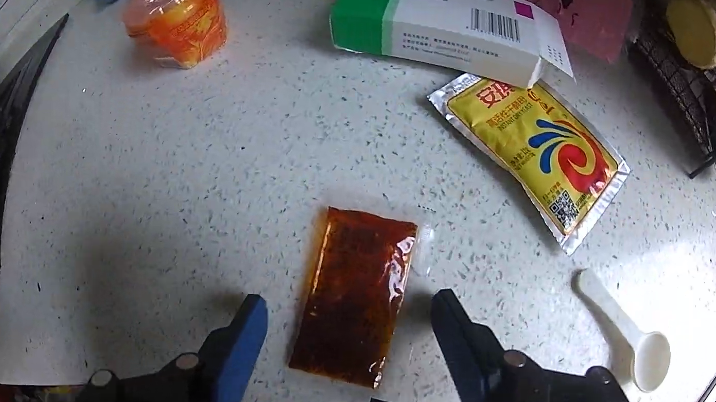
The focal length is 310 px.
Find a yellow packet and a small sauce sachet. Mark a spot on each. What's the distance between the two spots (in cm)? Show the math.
Yellow packet: at (535, 154), depth: about 11.9 cm
Small sauce sachet: at (355, 296), depth: about 11.5 cm
Difference in the image plane: about 9.8 cm
Depth difference = 11.9 - 11.5 = 0.4 cm
Distance = sqrt(difference in the image plane^2 + depth difference^2) = sqrt(9.8^2 + 0.4^2) = 9.8 cm
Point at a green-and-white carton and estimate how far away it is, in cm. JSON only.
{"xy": [445, 21], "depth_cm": 12.1}
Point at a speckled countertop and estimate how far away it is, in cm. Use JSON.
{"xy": [193, 185], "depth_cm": 13.7}
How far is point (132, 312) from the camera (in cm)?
12.2
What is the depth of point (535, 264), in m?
0.111
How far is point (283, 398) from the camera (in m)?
0.106
